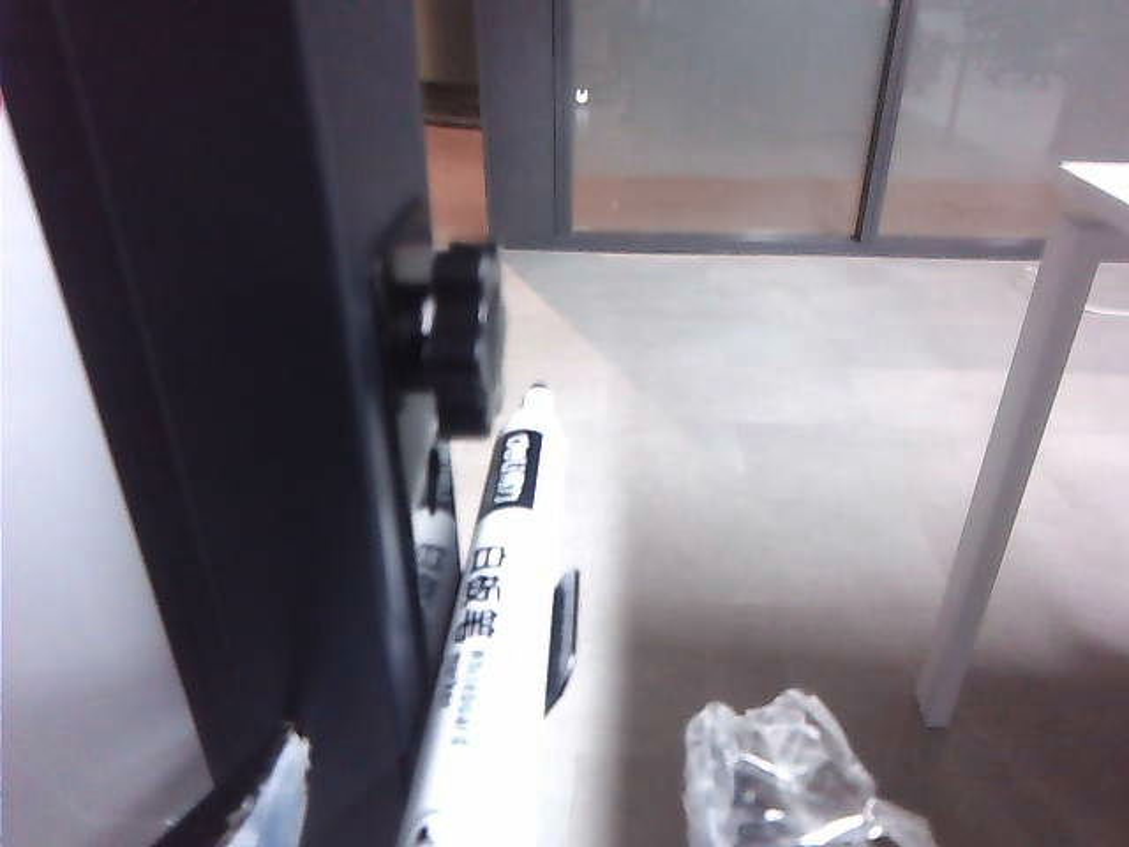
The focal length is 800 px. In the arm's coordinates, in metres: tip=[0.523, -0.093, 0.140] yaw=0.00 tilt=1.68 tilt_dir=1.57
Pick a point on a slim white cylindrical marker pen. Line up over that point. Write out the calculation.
Slim white cylindrical marker pen: at (477, 798)
Where the gripper would land: (500, 745)
Offset right in the picture: about -0.002 m
Offset up in the picture: about -0.006 m
Picture right, in the arm's axes = (cos(yaw), sin(yaw)) = (cos(0.00), sin(0.00)) = (1.000, 0.000)
Picture up, in the arm's axes = (-sin(yaw), cos(yaw)) = (0.000, 1.000)
Move = offset right * picture right + offset up * picture up = -0.002 * (1.000, 0.000) + (-0.006) * (0.000, 1.000) = (-0.002, -0.006) m
New position = tip + move = (0.523, -0.093) + (-0.002, -0.006) = (0.521, -0.099) m
Length of the move = sqrt((-0.002)^2 + (-0.006)^2) = 0.006 m
Lined up to begin with (within 0.02 m)? 0.006 < 0.02, so yes
